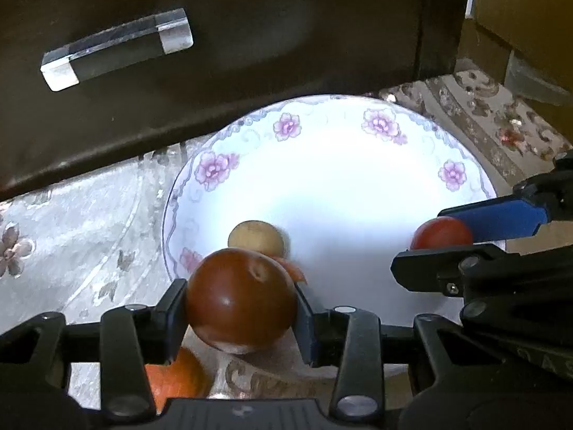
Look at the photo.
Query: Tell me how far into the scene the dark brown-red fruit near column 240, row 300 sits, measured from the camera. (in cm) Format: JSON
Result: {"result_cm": 11.9}
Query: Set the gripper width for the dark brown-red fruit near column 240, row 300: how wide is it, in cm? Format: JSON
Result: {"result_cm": 3.7}
